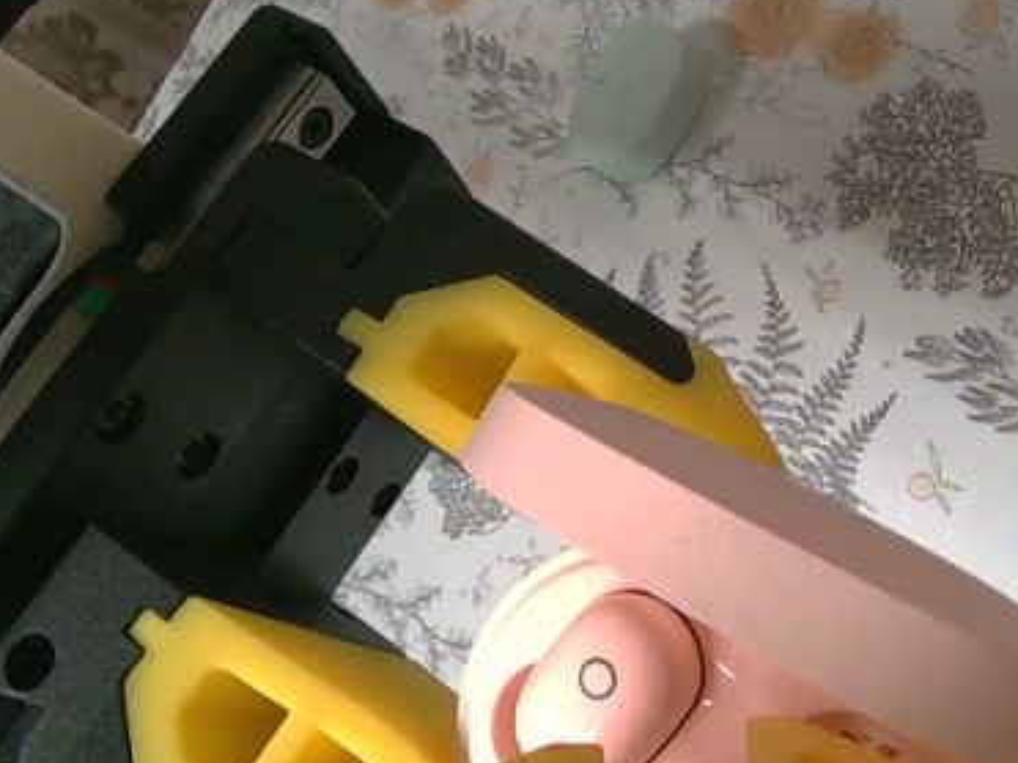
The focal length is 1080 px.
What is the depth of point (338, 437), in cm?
16.0
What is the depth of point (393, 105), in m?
0.499
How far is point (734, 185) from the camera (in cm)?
38.8
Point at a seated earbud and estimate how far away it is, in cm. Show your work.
Location: (613, 687)
Opposite edges: (552, 643), (670, 738)
Size in pixels = sqrt((670 - 552)**2 + (738 - 643)**2) = 151 px
Actual size ~ 1.5 cm
Distance = focal length * actual size / size in pixels = 1080 * 1.5 / 151 = 10.7 cm
